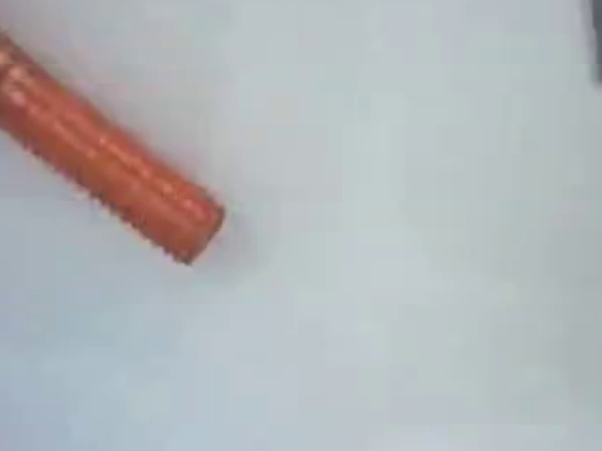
Operator: how far away is the spot at pixel [130, 305] from the camera in this shot
Give it in millimetres. Digits only.
Robot: 224
Operator: Please determine how far apart the spot at pixel [130, 391] and the spot at pixel [450, 34] are. Give it in millimetres. Digits only.
Robot: 129
Operator: If you measured straight from the spot at pixel [533, 320] to the spot at pixel [456, 166] with a ruler, what would you get, in millimetres? Digits only.
Robot: 46
Operator: please estimate depth for the spot at pixel [450, 34]
Give it in millimetres. Digits only.
Robot: 234
